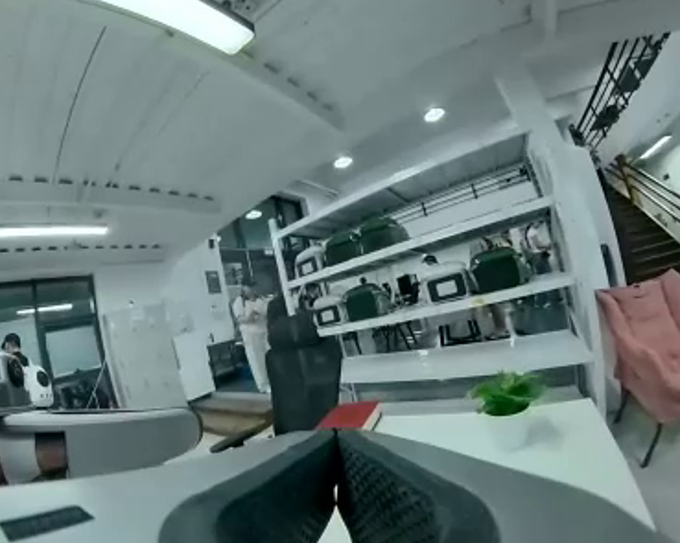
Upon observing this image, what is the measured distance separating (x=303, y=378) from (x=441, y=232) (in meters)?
1.100

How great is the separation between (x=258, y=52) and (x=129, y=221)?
2.807 metres

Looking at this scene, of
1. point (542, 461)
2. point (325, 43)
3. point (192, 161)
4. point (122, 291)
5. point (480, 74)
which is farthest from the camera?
point (122, 291)

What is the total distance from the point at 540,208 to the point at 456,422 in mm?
1263

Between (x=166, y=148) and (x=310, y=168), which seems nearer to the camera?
(x=166, y=148)

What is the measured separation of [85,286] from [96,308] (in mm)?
419

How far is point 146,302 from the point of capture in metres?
3.959

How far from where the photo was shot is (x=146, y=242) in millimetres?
3917

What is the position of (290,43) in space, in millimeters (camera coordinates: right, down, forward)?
(-328, -1555, 1594)

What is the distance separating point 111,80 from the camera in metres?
1.294

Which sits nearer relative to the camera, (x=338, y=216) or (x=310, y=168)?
(x=338, y=216)

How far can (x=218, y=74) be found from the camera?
1630 millimetres

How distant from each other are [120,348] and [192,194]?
7.767ft

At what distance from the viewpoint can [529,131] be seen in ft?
4.286

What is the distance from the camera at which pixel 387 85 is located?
7.451ft

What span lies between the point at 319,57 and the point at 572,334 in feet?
8.577

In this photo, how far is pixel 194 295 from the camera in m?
4.590

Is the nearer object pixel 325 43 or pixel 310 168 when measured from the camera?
pixel 325 43

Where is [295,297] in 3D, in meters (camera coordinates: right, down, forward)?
(-0.373, 0.217, 2.314)

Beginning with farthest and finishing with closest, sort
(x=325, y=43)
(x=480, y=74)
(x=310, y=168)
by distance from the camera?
(x=310, y=168)
(x=480, y=74)
(x=325, y=43)

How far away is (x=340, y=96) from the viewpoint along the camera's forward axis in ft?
7.473

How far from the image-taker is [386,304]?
203.3cm

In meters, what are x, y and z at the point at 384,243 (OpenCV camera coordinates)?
(0.300, -0.189, 1.869)
